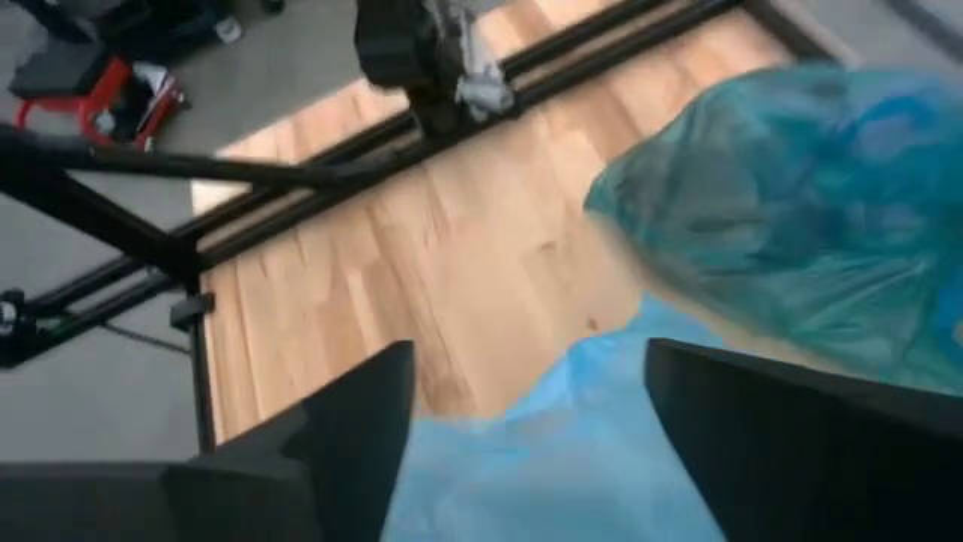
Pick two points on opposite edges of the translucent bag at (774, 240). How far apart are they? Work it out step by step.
True span ~ 21.0 cm
Opposite edges: (774, 70), (774, 334)
Apparent span = 334 - 70 = 264 px
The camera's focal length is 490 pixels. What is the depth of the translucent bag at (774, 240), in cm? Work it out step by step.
Depth = focal length * true span / apparent span = 490 * 21.0 / 264 = 39.0 cm
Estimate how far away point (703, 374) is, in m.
0.087
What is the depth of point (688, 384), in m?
0.091
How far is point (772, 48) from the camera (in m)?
0.524
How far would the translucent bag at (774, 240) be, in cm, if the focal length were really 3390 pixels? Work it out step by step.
Depth = focal length * true span / apparent span = 3390 * 21.0 / 264 = 269.7 cm
